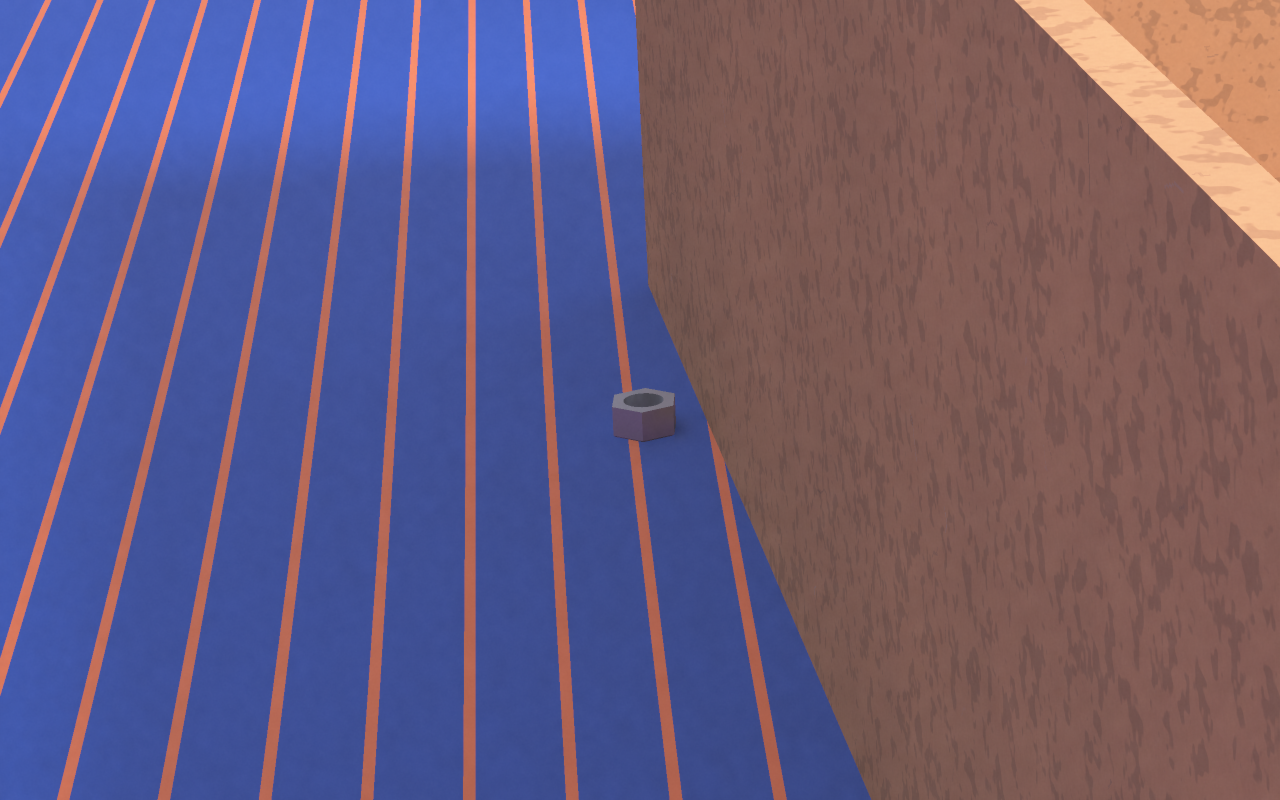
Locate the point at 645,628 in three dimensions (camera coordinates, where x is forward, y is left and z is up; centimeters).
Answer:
(48.6, -0.1, -3.1)

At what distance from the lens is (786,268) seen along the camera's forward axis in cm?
46.4

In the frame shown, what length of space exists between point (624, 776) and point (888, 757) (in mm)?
40

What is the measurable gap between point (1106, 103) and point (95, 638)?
0.789ft

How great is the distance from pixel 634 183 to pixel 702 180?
0.145m

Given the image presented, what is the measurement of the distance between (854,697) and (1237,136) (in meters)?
0.218

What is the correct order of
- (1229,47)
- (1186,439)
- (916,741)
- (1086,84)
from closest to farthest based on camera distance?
(1186,439)
(1086,84)
(916,741)
(1229,47)

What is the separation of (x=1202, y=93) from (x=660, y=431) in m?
0.131

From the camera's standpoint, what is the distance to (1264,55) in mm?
620

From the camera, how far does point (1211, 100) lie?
622 millimetres

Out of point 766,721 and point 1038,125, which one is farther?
point 766,721

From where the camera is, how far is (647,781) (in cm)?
44.1

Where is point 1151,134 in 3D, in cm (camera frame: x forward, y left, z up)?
(27.5, -4.0, 2.1)

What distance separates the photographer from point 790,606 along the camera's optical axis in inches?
19.20

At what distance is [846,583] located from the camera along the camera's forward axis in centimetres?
43.8

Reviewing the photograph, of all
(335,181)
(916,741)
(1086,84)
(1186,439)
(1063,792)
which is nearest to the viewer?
(1186,439)

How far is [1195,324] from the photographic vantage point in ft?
0.872

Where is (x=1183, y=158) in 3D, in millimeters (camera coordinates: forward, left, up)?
(268, -41, 18)

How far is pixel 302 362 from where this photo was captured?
0.596 meters

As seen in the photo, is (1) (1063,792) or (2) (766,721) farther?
(2) (766,721)

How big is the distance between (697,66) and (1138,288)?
10.16 inches

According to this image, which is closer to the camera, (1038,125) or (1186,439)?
(1186,439)

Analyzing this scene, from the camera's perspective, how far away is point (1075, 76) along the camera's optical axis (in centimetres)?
29.7
